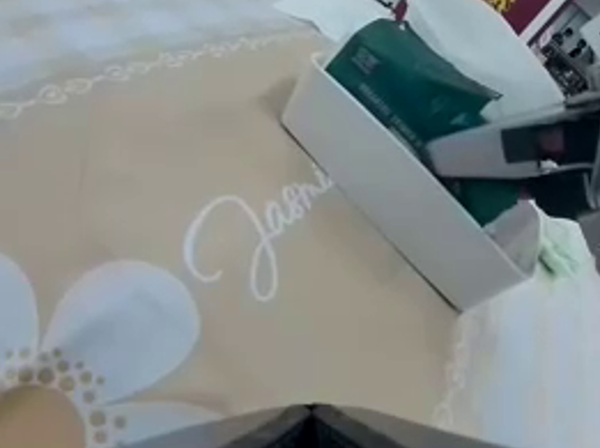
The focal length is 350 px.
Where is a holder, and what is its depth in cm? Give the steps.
Position in the image: (408, 203)
Edges: (290, 99), (500, 289)
Span in pixels = sqrt((500 - 290)^2 + (289 - 99)^2) = 283 px
Actual span: about 20.2 cm
Depth = focal length * actual span / span in pixels = 350 * 20.2 / 283 = 25.0 cm
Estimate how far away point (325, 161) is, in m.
0.26
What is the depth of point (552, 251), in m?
0.35
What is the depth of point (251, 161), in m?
0.23
